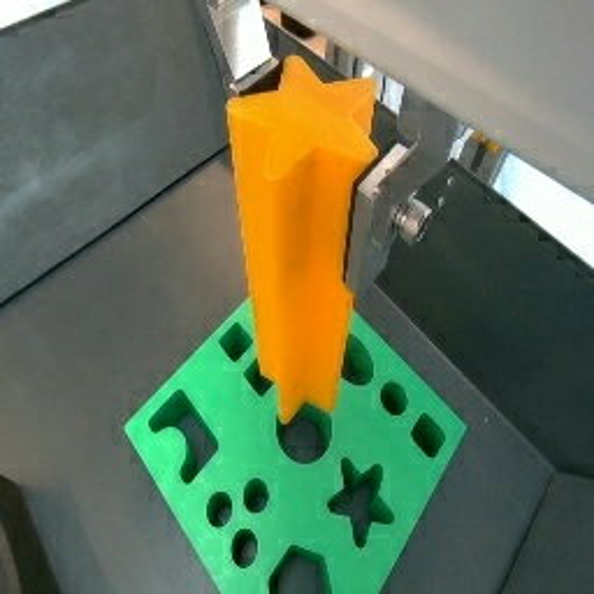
The image puts the spot at pixel <479, 344> at a depth of 39 centimeters.
The spot at pixel <15, 328> has a depth from the camera of 43 centimeters.
The camera sees the spot at pixel <177, 474> at a depth of 32 centimeters.
Relative to the camera, the spot at pixel <135, 82> sits at a depth of 48 centimeters.
